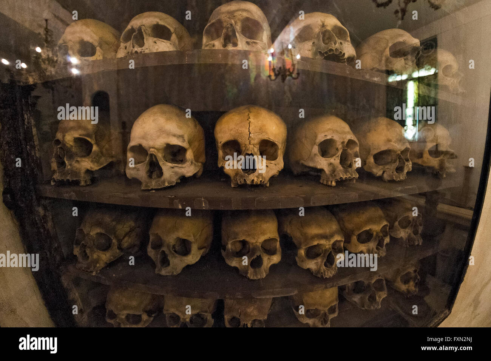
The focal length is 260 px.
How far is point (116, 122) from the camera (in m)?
0.575
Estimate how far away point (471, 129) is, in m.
0.551
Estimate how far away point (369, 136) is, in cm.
61.6
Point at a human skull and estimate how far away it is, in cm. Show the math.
Position in the image: (164, 147)
Edges: (144, 188), (183, 111)
Apparent size = sqrt((183 - 144)^2 + (188 - 111)^2) = 86 px
True size: about 18.1 cm
Distance = focal length * true size / apparent size = 260 * 18.1 / 86 = 54.7 cm
